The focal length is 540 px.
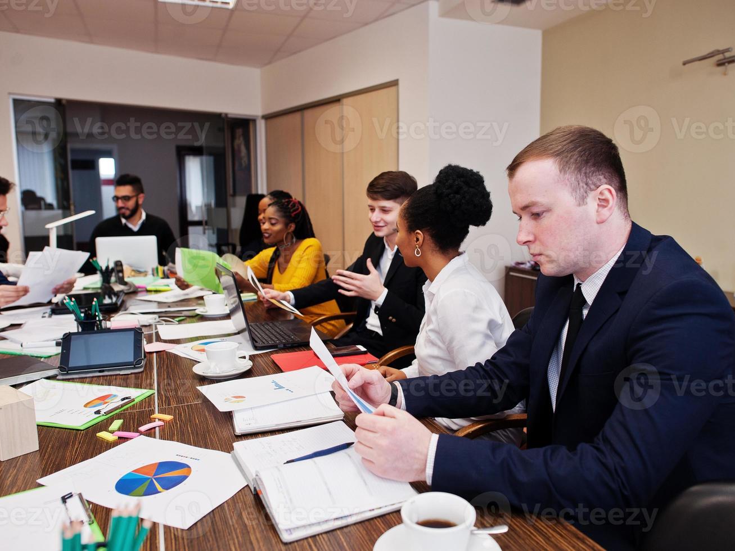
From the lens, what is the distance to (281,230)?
3712 millimetres

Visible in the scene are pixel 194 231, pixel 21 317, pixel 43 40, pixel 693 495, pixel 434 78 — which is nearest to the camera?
pixel 693 495

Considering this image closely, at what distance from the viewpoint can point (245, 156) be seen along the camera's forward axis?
7386 millimetres

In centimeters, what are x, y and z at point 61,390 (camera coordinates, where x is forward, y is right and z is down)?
(158, -88, 33)

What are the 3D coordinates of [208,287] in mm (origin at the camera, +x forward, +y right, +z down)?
(3387, -979, 71)

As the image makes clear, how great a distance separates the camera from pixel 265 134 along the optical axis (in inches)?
288

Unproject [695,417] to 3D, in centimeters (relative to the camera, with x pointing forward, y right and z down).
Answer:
(99, 60, 26)

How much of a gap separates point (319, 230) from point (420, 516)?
5.75 metres

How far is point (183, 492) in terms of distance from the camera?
1.02 meters

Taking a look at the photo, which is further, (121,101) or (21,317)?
(121,101)

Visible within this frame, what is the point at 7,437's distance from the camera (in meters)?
1.17

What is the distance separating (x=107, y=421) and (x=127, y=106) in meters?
5.89

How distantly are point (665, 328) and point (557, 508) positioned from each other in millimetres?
399

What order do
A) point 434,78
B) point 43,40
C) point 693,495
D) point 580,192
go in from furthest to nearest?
1. point 43,40
2. point 434,78
3. point 580,192
4. point 693,495

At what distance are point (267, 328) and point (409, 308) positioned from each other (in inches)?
25.4

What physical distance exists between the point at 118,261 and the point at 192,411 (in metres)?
2.87

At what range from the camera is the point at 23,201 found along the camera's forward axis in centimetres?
593

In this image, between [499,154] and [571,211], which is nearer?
[571,211]

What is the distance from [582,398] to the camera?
1.23m

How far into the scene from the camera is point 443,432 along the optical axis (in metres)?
1.38

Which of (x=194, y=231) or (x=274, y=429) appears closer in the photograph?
(x=274, y=429)

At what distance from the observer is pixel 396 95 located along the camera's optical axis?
4.99 m

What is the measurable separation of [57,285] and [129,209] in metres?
2.47
